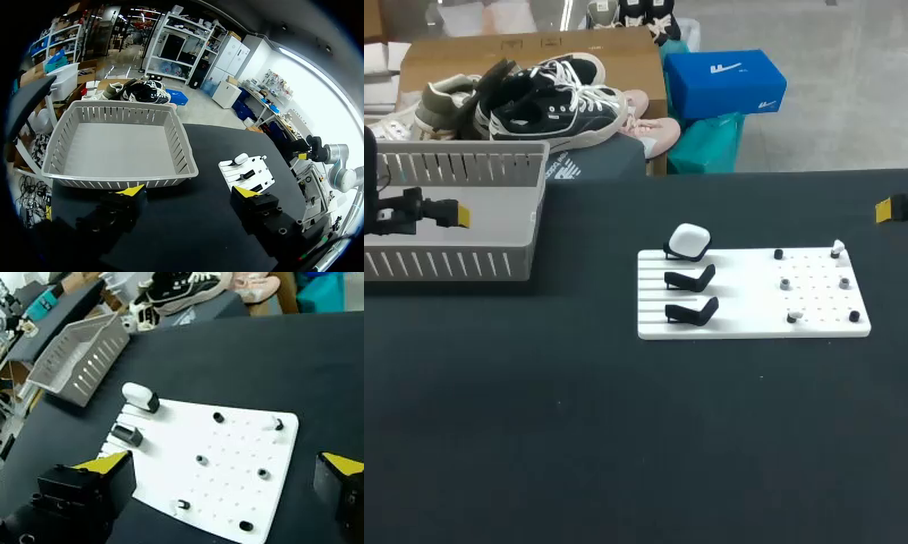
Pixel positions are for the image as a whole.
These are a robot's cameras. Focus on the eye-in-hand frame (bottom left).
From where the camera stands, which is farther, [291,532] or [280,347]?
[280,347]

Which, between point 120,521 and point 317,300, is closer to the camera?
point 120,521

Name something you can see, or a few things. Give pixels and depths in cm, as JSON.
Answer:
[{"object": "board", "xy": [233, 463], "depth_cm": 28.0}]

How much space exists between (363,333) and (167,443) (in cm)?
32.4

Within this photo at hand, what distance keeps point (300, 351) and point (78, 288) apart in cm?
233.6

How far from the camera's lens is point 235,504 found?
25.2cm

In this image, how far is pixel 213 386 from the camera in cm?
37.3

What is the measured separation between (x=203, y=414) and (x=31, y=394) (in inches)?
130.12

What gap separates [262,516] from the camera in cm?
23.0

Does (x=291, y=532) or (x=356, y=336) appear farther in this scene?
(x=356, y=336)

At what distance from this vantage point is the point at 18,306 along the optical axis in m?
1.652

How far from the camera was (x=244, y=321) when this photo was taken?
41.8cm

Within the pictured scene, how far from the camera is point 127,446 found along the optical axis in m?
0.389

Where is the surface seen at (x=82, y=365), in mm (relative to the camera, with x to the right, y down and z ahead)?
(-224, -86, 518)

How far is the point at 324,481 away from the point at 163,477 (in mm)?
256

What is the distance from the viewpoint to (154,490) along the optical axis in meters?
0.318

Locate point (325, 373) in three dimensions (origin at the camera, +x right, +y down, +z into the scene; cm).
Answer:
(18.4, -4.0, 27.9)

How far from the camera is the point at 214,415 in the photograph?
1.037ft
